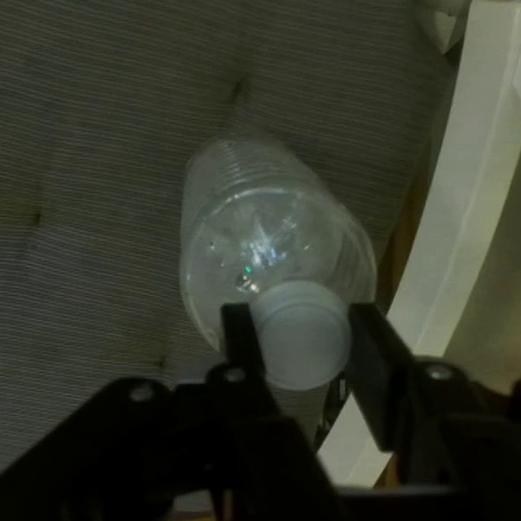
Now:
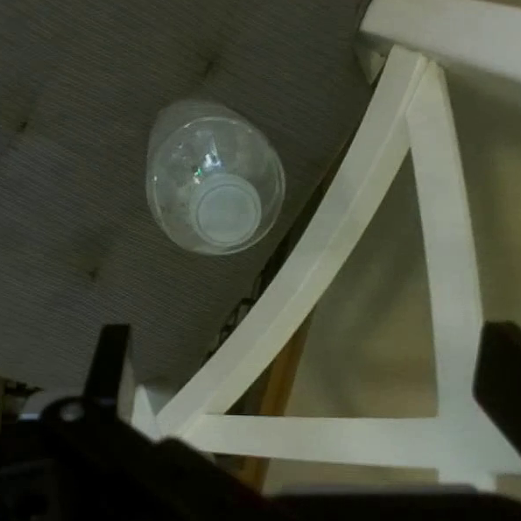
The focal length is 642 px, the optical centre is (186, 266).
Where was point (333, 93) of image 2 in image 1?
[400, 79]
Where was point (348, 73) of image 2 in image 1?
[413, 50]
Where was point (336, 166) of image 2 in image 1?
[426, 168]
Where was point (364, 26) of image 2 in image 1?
out of view
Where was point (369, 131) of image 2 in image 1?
[463, 118]
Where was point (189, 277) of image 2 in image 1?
hidden
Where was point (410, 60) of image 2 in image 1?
[503, 14]
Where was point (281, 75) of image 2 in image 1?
[329, 76]
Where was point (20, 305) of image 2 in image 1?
hidden
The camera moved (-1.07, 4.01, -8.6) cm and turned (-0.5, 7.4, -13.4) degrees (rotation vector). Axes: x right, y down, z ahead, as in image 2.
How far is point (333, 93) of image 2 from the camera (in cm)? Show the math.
In image 1: (400, 79)
Lens distortion: small
With the camera's turn undone = (400, 79) rotated by (0.5, -7.4, 13.4) degrees = (349, 123)
Shift in y = 123 - 93 = 30 px
Pixels from centre = 123 - 266 = -143 px
Depth = (focal length * move down - pixels from centre * move ahead) / shift = (642 * 4.01 - (-143) * (-8.6)) / 30 = (2574.42 - 1229.8) / 30 = 1344.62 / 30 = 44.8 cm
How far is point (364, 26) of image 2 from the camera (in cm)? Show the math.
In image 1: out of view, so can't triangulate
Depth: about 42.9 cm
